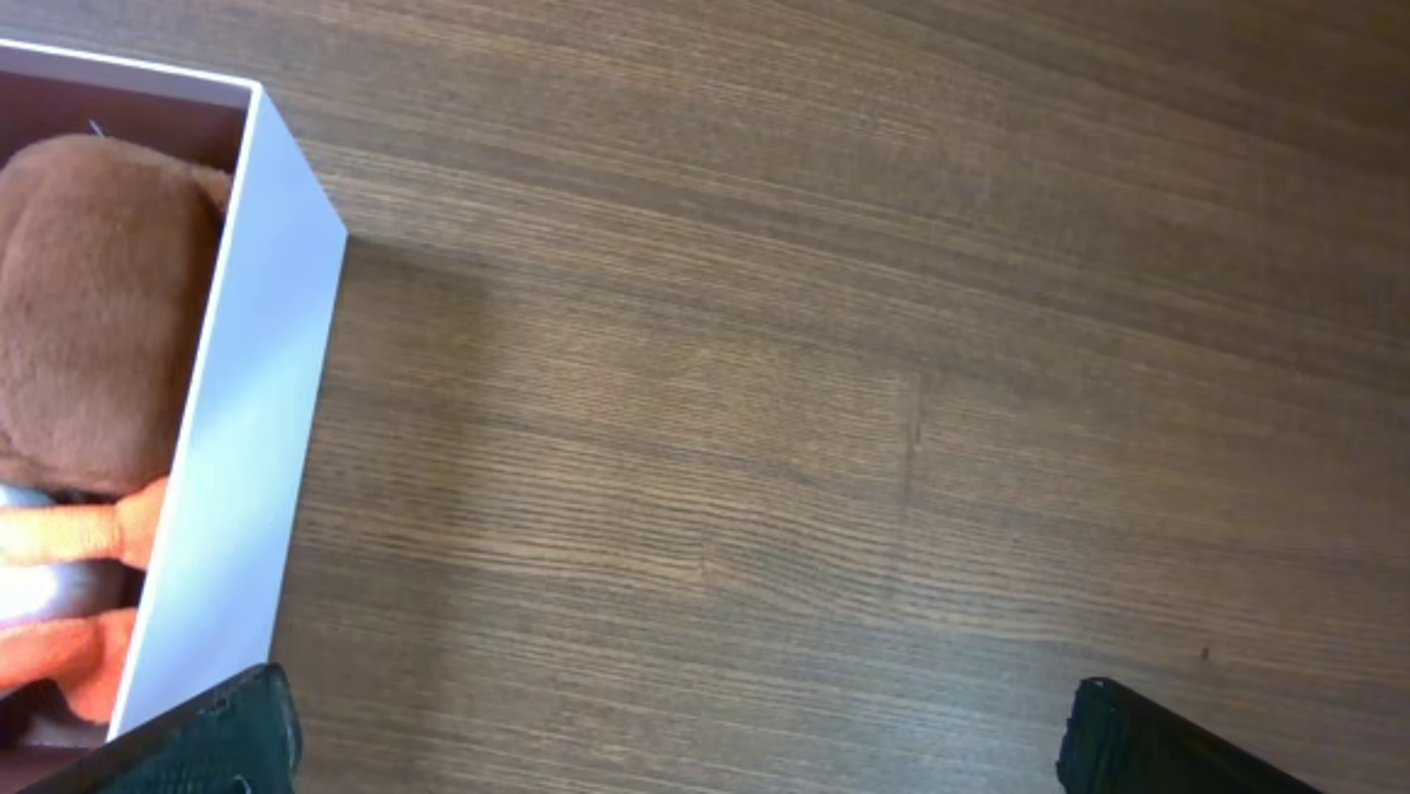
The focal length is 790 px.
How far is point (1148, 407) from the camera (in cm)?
34.2
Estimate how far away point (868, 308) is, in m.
0.331
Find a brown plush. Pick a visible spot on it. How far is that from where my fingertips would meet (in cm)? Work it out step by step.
Where the fingertips would meet: at (692, 706), depth ≈ 9.5 cm
Brown plush: at (59, 349), depth ≈ 19.9 cm
Forward = object depth - fingertip depth = 19.9 - 9.5 = 10.4 cm
Right of the fingertips ≈ -16.1 cm
Down from the fingertips ≈ -5.2 cm
Total distance = √(forward² + right² + down²) = √(10.4² + (-16.1)² + (-5.2)²) = 19.9 cm
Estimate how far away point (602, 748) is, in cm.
27.4
